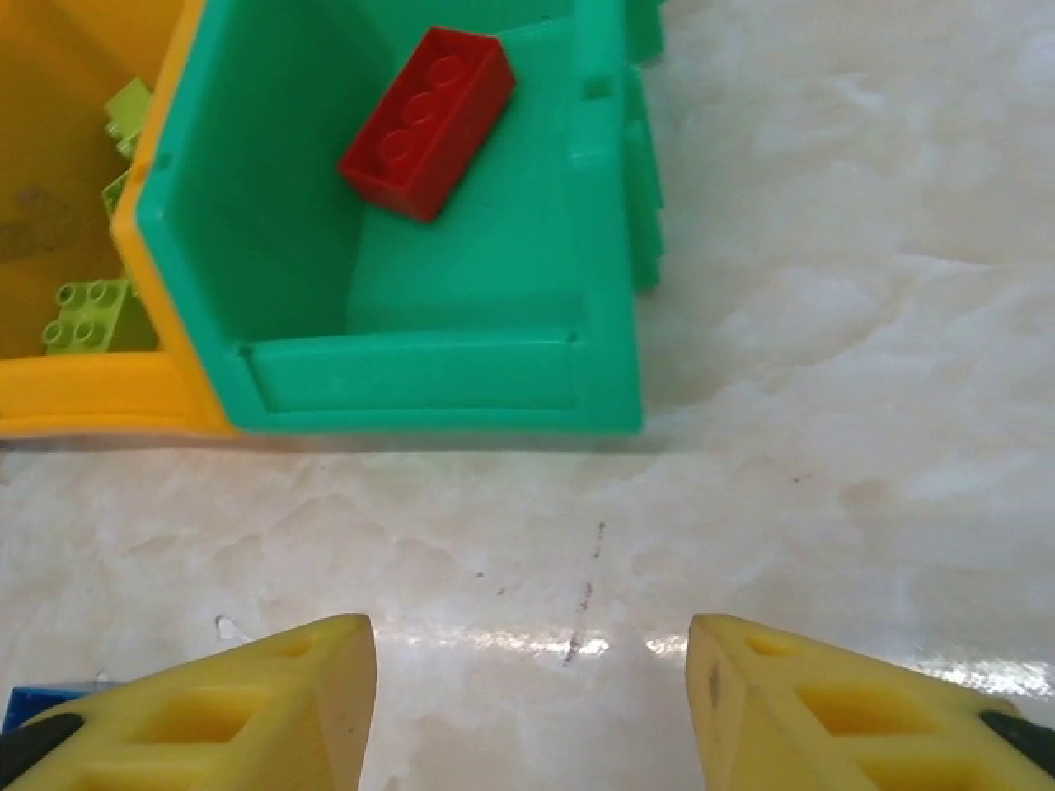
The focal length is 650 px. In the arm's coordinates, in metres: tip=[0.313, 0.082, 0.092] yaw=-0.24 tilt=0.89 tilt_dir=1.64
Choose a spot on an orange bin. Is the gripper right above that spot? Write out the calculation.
Orange bin: pixel (66, 414)
Where the gripper would land: (640, 654)
Offset right in the picture ≈ -0.180 m
Offset up in the picture ≈ 0.074 m
Picture right, in the arm's axes = (cos(yaw), sin(yaw)) = (cos(-0.24), sin(-0.24)) = (0.971, -0.238)
Picture up, in the arm's axes = (-sin(yaw), cos(yaw)) = (0.238, 0.971)
Move = offset right × picture right + offset up × picture up = -0.180 × (0.971, -0.238) + 0.074 × (0.238, 0.971) = (-0.157, 0.115) m
New position = tip + move = (0.313, 0.082) + (-0.157, 0.115) = (0.156, 0.197) m
Distance to move = √((-0.157)² + 0.115²) = 0.195 m
Lined up (within 0.02 m)? 0.195 ≥ 0.02, so no
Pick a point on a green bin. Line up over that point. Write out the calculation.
Green bin: pixel (414, 376)
Where the gripper would land: (640, 654)
Offset right in the picture ≈ -0.045 m
Offset up in the picture ≈ 0.066 m
Picture right, in the arm's axes = (cos(yaw), sin(yaw)) = (cos(-0.24), sin(-0.24)) = (0.971, -0.238)
Picture up, in the arm's axes = (-sin(yaw), cos(yaw)) = (0.238, 0.971)
Move = offset right × picture right + offset up × picture up = -0.045 × (0.971, -0.238) + 0.066 × (0.238, 0.971) = (-0.028, 0.075) m
New position = tip + move = (0.313, 0.082) + (-0.028, 0.075) = (0.285, 0.157) m
Distance to move = √((-0.028)² + 0.075²) = 0.080 m
Lined up before moving (within 0.02 m)? 0.080 ≥ 0.02, so no
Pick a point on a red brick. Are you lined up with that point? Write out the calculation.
Red brick: pixel (431, 121)
Where the gripper would land: (640, 654)
Offset right in the picture ≈ -0.053 m
Offset up in the picture ≈ 0.165 m
Picture right, in the arm's axes = (cos(yaw), sin(yaw)) = (cos(-0.24), sin(-0.24)) = (0.971, -0.238)
Picture up, in the arm's axes = (-sin(yaw), cos(yaw)) = (0.238, 0.971)
Move = offset right × picture right + offset up × picture up = -0.053 × (0.971, -0.238) + 0.165 × (0.238, 0.971) = (-0.012, 0.173) m
New position = tip + move = (0.313, 0.082) + (-0.012, 0.173) = (0.301, 0.255) m
Distance to move = √((-0.012)² + 0.173²) = 0.173 m
Lined up (within 0.02 m)? 0.173 ≥ 0.02, so no
